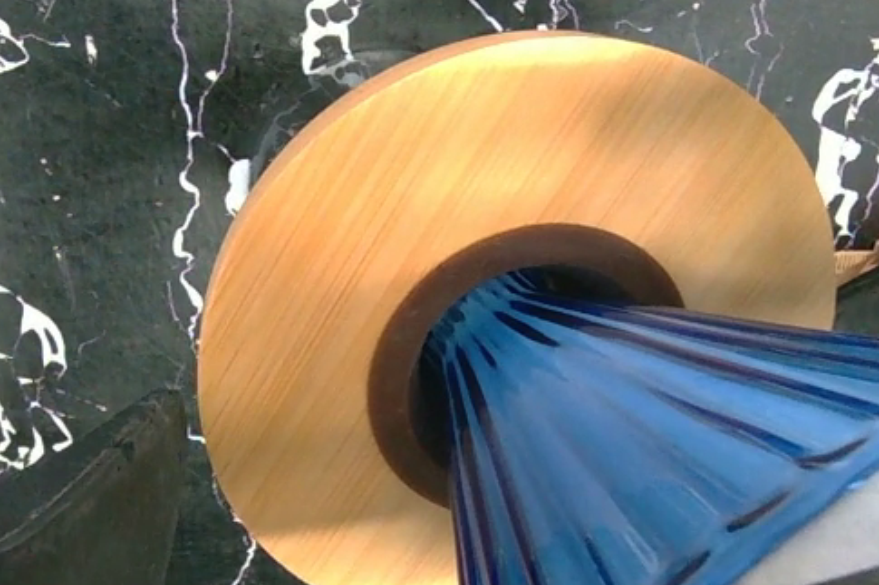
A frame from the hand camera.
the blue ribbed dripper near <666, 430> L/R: Right
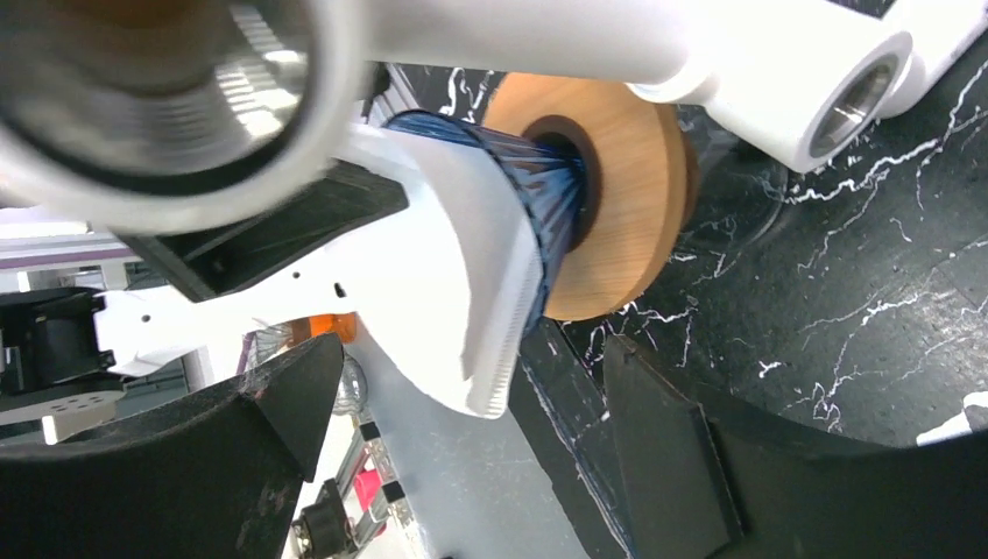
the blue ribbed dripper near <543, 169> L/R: Right
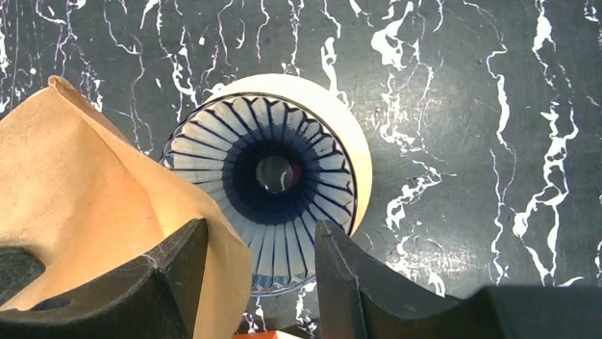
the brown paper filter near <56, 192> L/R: Left
